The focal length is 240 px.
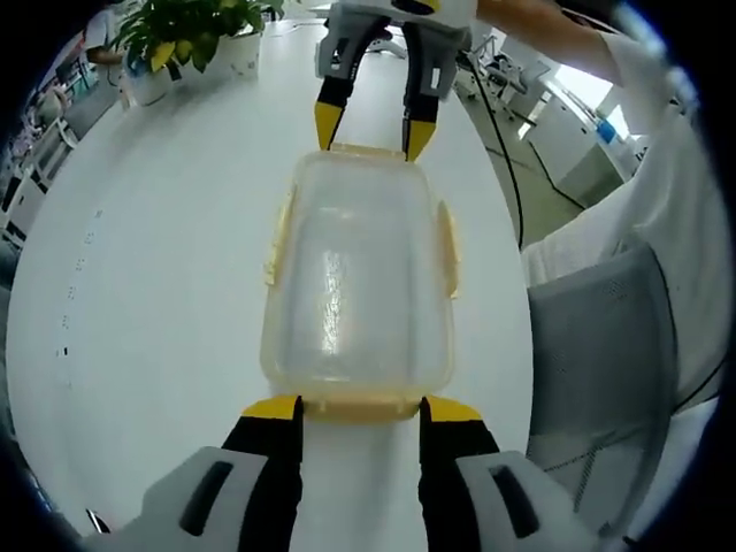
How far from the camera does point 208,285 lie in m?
0.188

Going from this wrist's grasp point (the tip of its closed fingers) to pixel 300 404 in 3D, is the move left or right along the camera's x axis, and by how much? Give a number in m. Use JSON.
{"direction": "left", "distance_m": 0.026}

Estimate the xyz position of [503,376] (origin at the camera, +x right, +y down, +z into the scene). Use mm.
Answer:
(138, 92, 201)

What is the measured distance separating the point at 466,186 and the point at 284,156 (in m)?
0.232

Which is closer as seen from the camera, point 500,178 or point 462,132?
point 462,132

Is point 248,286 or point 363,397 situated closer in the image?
point 363,397

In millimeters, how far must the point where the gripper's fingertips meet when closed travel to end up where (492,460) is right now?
83

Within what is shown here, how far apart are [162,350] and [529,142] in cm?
321.5

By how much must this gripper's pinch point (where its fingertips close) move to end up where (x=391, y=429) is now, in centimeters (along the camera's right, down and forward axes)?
(2.5, 6.7, 4.7)

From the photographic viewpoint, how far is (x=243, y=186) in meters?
0.229

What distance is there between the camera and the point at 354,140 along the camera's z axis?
27.8cm

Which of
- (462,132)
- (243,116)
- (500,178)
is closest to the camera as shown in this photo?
(243,116)

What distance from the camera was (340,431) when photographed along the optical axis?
0.544ft

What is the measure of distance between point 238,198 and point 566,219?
2413mm

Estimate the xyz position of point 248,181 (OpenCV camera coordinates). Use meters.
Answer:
(-0.129, -0.115, 0.233)

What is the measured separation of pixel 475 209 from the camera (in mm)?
267

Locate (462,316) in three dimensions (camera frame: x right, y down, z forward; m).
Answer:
(0.093, 0.031, 0.215)

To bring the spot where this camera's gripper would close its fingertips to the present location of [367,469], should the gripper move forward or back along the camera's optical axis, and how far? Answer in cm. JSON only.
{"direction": "forward", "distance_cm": 3.2}

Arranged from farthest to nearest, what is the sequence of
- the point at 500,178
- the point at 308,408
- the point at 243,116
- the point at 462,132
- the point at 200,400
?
the point at 500,178 > the point at 462,132 > the point at 243,116 > the point at 200,400 > the point at 308,408

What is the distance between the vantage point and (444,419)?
0.083 m

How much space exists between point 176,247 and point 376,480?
0.288 meters

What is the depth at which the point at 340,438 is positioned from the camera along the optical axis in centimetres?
16.4

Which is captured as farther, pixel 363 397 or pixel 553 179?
pixel 553 179

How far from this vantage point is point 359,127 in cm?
29.1

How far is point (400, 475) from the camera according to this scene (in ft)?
0.516

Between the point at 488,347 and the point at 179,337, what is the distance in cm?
28.8

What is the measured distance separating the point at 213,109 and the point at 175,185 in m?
0.195
